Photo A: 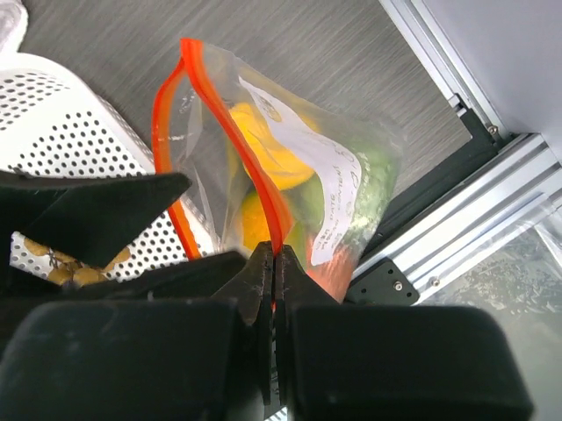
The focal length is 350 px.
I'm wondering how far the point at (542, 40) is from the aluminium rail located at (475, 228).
8.1 inches
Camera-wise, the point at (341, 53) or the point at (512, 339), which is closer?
the point at (341, 53)
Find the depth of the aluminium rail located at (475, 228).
16.1 inches
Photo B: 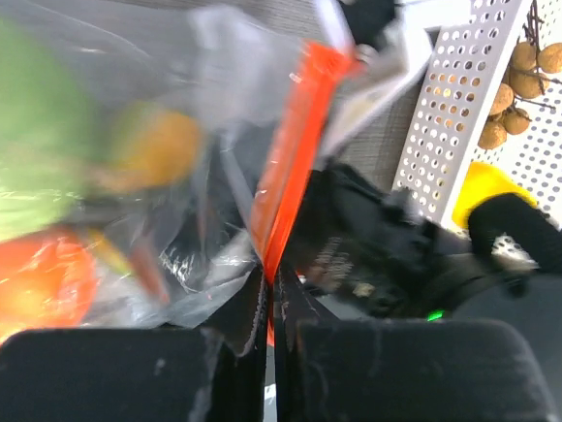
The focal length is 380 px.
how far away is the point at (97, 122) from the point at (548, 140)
18.7 inches
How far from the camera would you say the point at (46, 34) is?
8.3 inches
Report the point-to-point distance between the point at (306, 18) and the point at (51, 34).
6.4 inches
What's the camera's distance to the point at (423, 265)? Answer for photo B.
6.4 inches
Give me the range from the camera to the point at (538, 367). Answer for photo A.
17.8 inches
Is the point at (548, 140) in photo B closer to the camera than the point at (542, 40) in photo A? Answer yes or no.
no
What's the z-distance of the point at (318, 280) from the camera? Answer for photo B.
6.8 inches
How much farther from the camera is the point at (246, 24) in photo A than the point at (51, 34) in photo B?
5.6 inches
